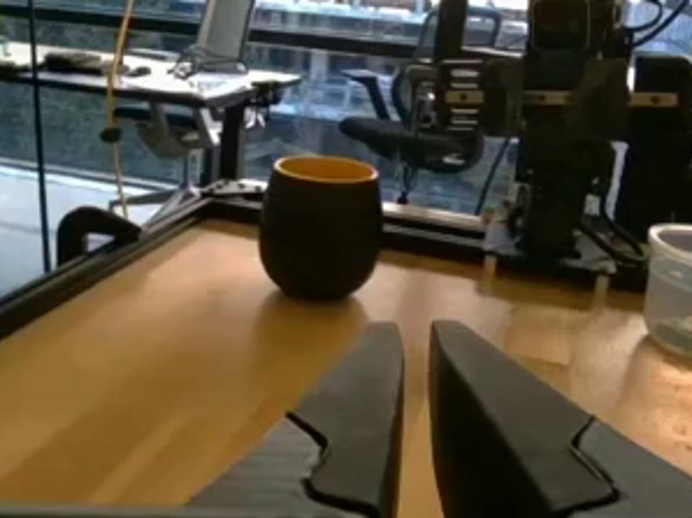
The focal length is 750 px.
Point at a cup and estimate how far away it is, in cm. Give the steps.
Pixel: (321, 205)
Opposite edges: (321, 156), (321, 298)
Size in the image = 298 - 156 = 142 px
Physical size: about 12.3 cm
Depth = focal length * physical size / size in the image = 750 * 12.3 / 142 = 65.0 cm
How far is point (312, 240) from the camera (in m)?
0.600
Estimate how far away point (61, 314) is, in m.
0.566
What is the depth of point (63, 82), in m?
2.115
